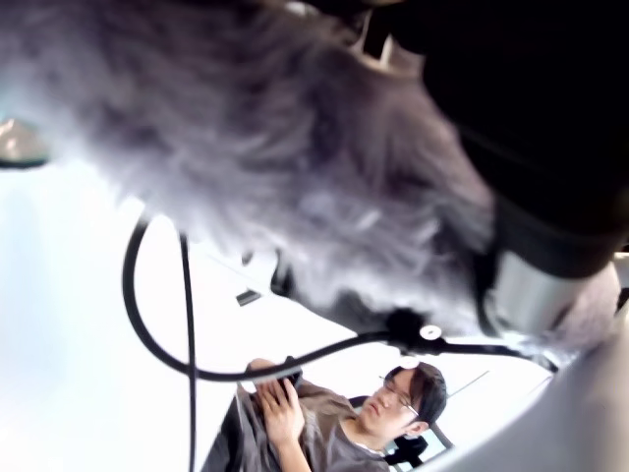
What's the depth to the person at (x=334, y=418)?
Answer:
roughly 1022 millimeters
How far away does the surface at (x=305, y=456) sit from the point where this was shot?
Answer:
roughly 869 millimeters
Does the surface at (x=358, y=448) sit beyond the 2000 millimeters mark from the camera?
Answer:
no
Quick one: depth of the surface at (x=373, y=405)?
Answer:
roughly 1034 millimeters
